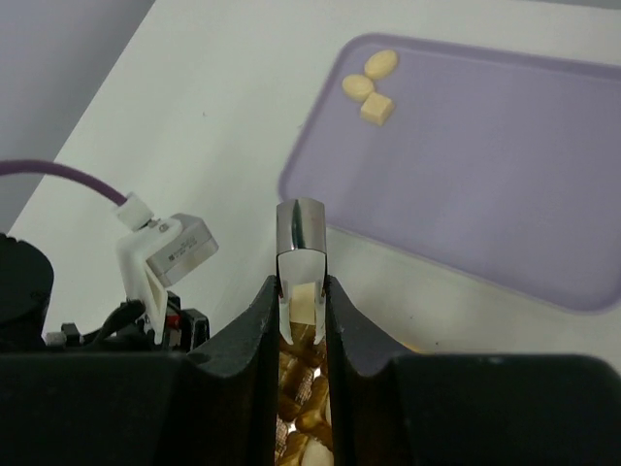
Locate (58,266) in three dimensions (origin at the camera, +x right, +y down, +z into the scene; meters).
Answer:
(-0.305, 0.040, 0.458)

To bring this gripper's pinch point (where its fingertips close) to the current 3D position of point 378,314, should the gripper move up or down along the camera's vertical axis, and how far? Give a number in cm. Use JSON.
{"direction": "down", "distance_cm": 5.0}

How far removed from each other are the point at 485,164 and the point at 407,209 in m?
0.08

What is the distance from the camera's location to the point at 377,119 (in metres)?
0.38

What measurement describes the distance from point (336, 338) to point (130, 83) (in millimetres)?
552

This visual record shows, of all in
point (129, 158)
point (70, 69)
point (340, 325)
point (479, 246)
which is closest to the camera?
point (340, 325)

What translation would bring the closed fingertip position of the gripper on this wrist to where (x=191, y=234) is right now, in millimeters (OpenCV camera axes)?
(-66, -20, 72)

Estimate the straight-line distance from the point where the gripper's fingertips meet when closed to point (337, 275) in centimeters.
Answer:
20.7

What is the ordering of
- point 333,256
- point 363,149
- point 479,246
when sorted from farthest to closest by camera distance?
point 363,149 → point 333,256 → point 479,246

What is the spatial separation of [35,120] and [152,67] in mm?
188

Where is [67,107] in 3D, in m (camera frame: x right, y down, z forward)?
(-0.361, -0.189, 0.561)

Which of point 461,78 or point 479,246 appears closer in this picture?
point 479,246

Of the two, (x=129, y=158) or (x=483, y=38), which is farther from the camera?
(x=129, y=158)

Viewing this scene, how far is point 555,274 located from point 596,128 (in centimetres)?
13.7

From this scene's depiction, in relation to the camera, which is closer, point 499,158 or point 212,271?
point 499,158

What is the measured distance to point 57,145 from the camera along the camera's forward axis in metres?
0.57

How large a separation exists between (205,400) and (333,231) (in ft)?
1.08

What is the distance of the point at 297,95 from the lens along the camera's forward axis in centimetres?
43.1

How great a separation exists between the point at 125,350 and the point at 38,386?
206 mm

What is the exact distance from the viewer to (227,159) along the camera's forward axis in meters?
0.43

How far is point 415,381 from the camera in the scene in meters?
0.03

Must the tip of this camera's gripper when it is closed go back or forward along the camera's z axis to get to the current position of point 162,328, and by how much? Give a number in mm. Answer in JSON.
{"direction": "forward", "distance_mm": 68}

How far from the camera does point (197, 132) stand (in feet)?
1.50

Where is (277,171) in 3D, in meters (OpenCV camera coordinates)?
(-0.033, -0.067, 0.407)

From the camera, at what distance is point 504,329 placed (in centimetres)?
30.1

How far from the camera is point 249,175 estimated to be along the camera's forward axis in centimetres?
41.6

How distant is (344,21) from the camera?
446 mm
